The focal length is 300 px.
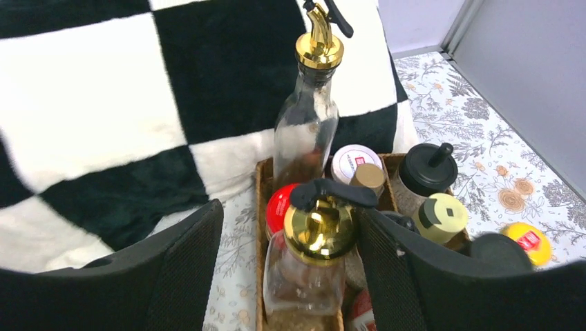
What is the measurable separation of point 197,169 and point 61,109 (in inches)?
5.29

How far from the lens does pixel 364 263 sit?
13.1 cm

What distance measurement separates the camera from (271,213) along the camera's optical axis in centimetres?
27.5

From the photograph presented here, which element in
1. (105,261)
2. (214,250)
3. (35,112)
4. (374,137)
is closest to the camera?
(105,261)

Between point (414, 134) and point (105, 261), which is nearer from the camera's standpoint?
point (105, 261)

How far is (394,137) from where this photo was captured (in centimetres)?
44.5

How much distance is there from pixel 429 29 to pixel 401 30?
7.7 centimetres

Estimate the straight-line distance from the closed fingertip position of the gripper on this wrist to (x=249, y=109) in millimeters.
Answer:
189

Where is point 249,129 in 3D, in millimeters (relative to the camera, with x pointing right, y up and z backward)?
(-49, 43, -322)

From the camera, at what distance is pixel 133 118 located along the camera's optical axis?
0.28m

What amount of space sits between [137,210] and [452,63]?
695mm

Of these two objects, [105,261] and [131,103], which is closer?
[105,261]

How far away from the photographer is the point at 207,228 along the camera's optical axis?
122 mm

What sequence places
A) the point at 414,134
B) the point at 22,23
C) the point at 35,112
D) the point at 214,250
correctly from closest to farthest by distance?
the point at 214,250 → the point at 35,112 → the point at 22,23 → the point at 414,134

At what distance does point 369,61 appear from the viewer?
0.38 metres

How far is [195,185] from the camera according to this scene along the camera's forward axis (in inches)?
13.79

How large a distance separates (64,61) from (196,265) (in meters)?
0.27

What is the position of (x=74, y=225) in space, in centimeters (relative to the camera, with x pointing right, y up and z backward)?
(-23.0, -6.0, -30.9)

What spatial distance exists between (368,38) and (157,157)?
11.58 inches

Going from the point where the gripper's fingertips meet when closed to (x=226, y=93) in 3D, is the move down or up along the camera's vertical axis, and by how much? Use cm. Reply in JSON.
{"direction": "up", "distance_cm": 9.5}

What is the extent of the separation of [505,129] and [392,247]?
57.9cm

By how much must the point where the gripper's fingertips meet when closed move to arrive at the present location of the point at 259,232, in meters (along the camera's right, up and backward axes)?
(-0.038, -0.055, -0.193)

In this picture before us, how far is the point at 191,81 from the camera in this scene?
289mm

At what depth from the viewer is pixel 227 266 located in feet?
1.24

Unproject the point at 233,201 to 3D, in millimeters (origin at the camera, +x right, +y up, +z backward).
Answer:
(-87, -47, -427)

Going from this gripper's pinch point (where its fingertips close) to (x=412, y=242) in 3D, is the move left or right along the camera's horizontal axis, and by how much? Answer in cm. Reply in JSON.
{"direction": "right", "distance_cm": 3.9}

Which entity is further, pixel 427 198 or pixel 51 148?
pixel 427 198
